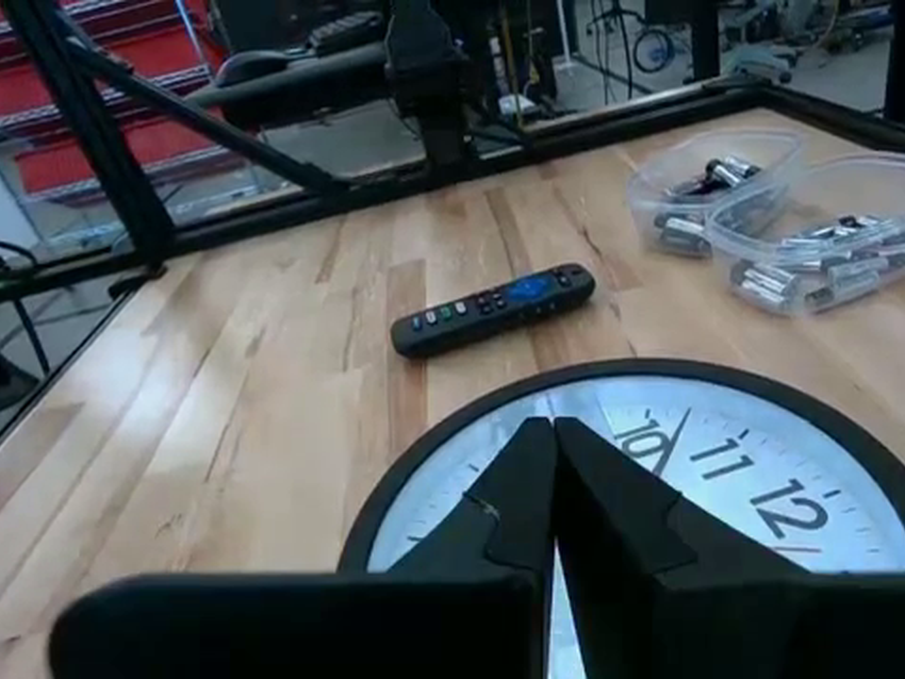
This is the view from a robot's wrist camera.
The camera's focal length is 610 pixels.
The distance from the fingertips to the long black remote located at (553, 291) is 30.1 centimetres.
